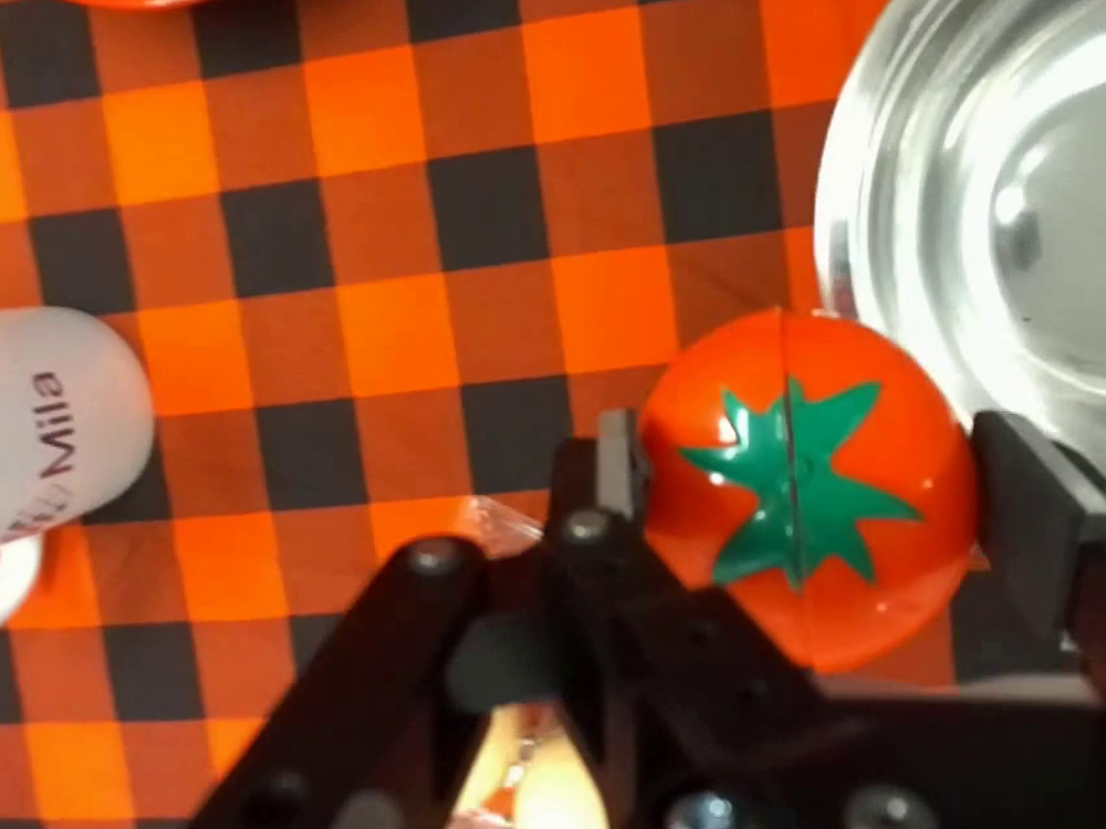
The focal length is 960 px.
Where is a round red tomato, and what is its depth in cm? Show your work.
Pixel: (814, 498)
Endpoints: (662, 375), (959, 582)
Size in the image = √((959 - 662)² + (582 - 375)²) = 362 px
True size ≈ 5.9 cm
Distance = focal length × true size / size in the image = 960 × 5.9 / 362 = 15.6 cm
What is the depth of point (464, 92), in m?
0.334
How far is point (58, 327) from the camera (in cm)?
34.5
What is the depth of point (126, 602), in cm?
38.0
